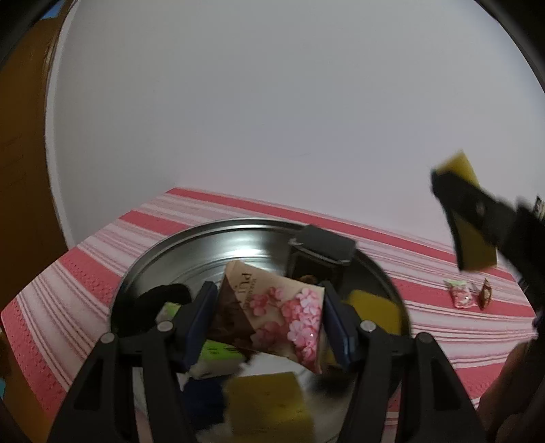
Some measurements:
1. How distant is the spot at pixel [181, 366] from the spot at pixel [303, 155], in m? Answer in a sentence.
My estimate is 0.473 metres.
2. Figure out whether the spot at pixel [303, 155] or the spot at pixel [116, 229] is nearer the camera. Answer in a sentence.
The nearer one is the spot at pixel [116, 229].
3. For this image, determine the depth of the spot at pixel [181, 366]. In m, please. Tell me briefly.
Approximately 0.062 metres.
